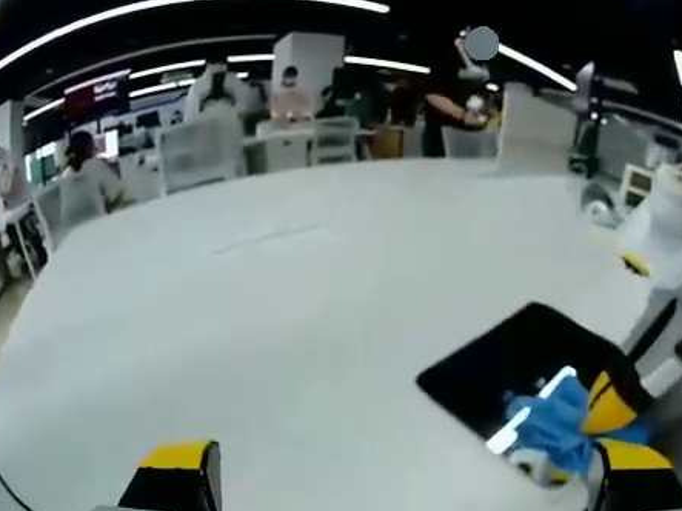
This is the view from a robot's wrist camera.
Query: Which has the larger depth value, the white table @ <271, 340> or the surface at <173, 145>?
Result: The surface at <173, 145> is the farther one.
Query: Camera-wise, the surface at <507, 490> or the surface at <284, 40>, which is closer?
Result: That's the surface at <507, 490>.
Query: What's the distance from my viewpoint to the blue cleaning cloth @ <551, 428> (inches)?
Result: Estimated at 7.3in.
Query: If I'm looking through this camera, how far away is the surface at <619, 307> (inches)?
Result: The depth is 13.9in.
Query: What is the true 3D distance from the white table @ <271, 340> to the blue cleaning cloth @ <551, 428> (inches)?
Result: About 11.0in, straight-line.
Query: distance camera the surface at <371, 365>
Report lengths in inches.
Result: I'd estimate 11.5in.
